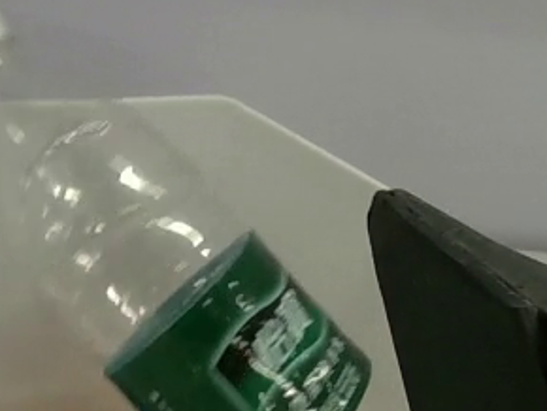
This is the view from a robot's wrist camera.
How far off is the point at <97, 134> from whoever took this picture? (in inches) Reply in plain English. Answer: The depth of the point at <97, 134> is 10.4 inches.
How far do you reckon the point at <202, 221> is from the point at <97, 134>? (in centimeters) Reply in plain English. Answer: The actual distance between the point at <202, 221> and the point at <97, 134> is close to 5.6 centimeters.
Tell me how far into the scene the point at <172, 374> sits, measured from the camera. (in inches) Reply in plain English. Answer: The point at <172, 374> has a depth from the camera of 8.4 inches.
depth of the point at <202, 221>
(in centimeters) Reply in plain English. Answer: The point at <202, 221> lies at roughly 29.1 centimeters from the camera.
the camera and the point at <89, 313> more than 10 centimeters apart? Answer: Yes
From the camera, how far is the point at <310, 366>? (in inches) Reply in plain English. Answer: From the lens, the point at <310, 366> is about 8.6 inches away.
